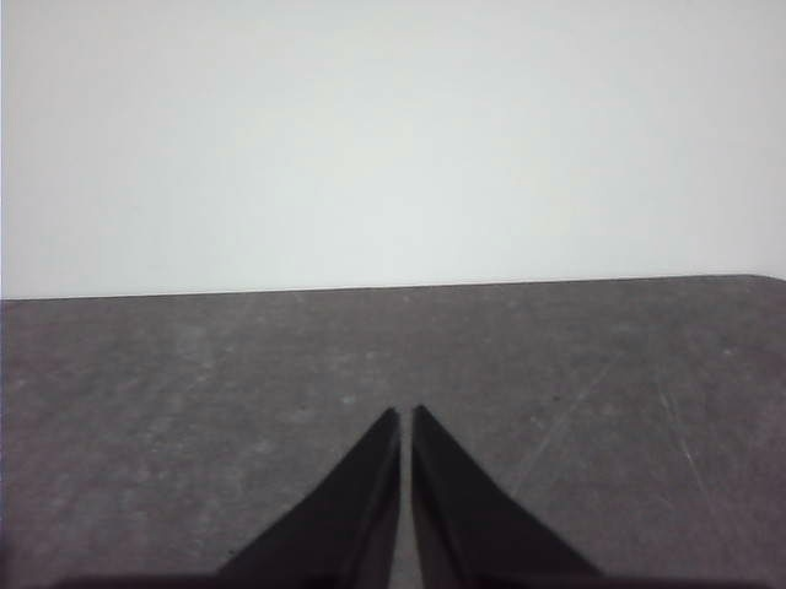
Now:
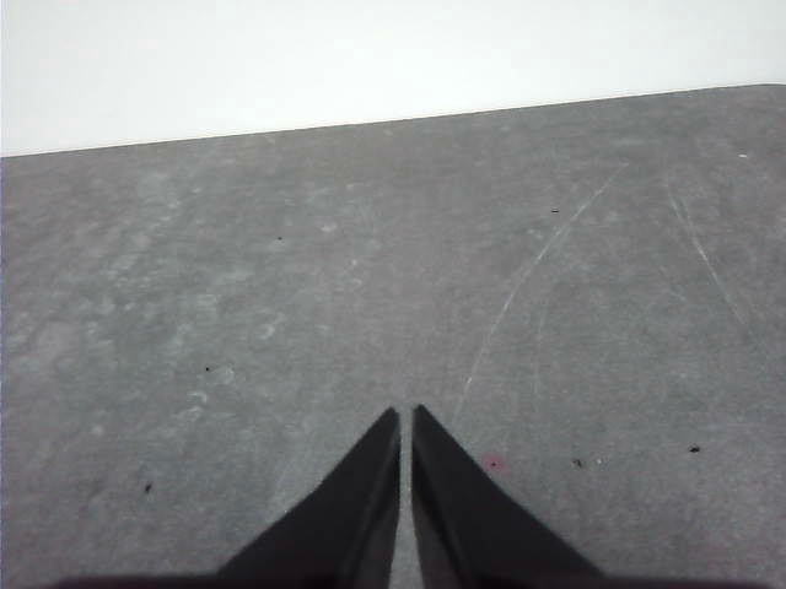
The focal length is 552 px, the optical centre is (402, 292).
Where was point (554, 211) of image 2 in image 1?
[555, 398]
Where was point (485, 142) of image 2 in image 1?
[493, 317]
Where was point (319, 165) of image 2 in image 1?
[342, 329]
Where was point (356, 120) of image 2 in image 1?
[378, 285]
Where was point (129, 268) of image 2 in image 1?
[164, 431]
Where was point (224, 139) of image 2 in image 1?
[257, 295]
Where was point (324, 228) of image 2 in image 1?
[345, 400]
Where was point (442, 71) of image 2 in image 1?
[457, 249]
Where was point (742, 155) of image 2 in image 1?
[727, 351]
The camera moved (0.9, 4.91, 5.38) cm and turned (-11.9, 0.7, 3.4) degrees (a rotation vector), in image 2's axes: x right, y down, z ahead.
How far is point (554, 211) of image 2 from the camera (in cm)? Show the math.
Match in image 1: (555, 398)
Lens distortion: small
Corrected for the turn = (555, 398) rotated by (11.9, -0.7, -3.4) degrees = (548, 273)
Disparity in y = 273 - 211 = 62 px
Pixels from centre = 273 - 292 = -19 px
Depth = (focal length * move down - pixels from centre * move ahead) / disparity = (552 * 4.91 - (-19) * 5.38) / 62 = (2710.32 - (-102.22)) / 62 = 2812.54 / 62 = 45.4 cm
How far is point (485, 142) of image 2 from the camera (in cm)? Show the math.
Match in image 1: (493, 317)
Lens distortion: small
Corrected for the turn = (493, 317) rotated by (11.9, -0.7, -3.4) degrees = (485, 196)
Disparity in y = 196 - 142 = 54 px
Pixels from centre = 196 - 292 = -96 px
Depth = (focal length * move down - pixels from centre * move ahead) / disparity = (552 * 4.91 - (-96) * 5.38) / 54 = (2710.32 - (-516.48)) / 54 = 3226.8 / 54 = 59.8 cm
